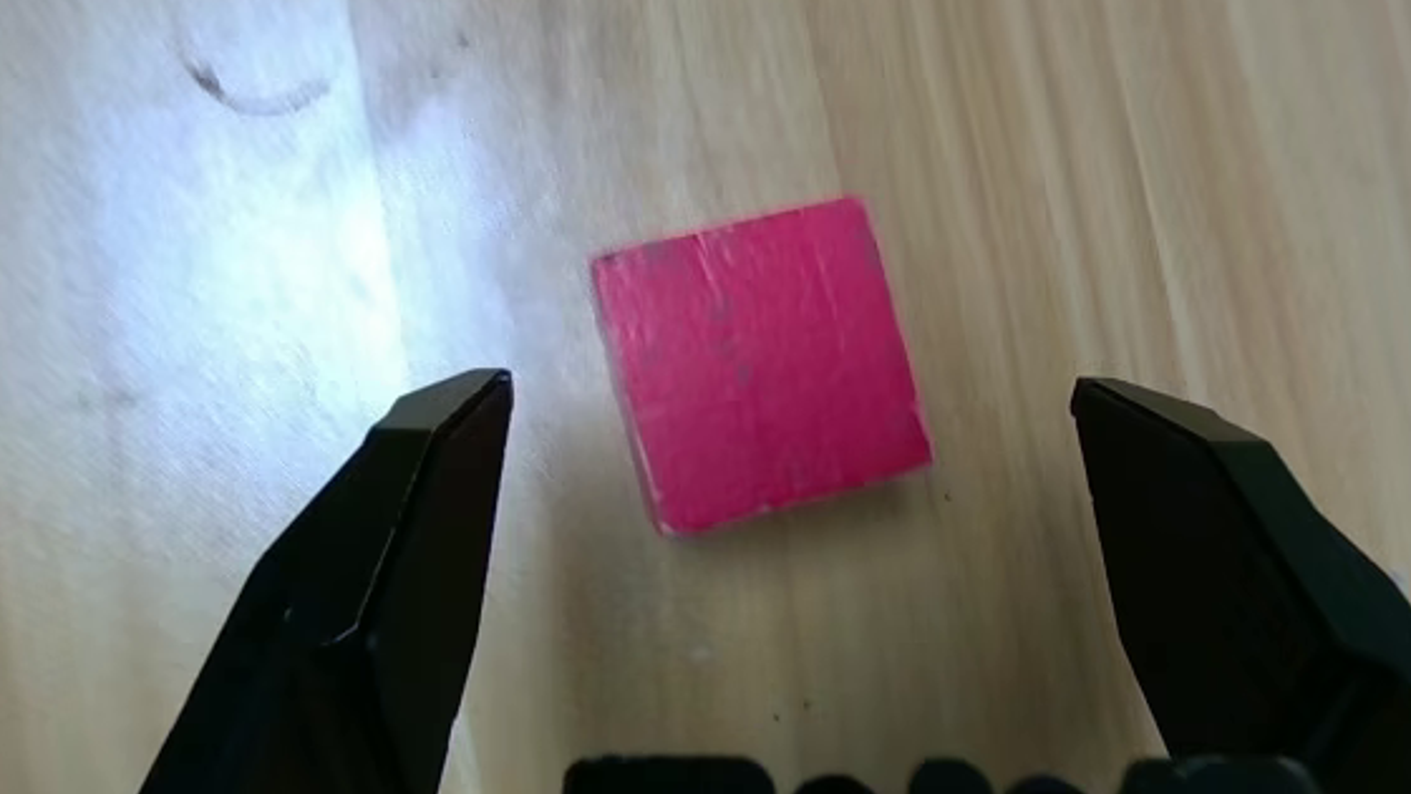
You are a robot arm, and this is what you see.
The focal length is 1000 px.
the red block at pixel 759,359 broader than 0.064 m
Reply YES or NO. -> NO
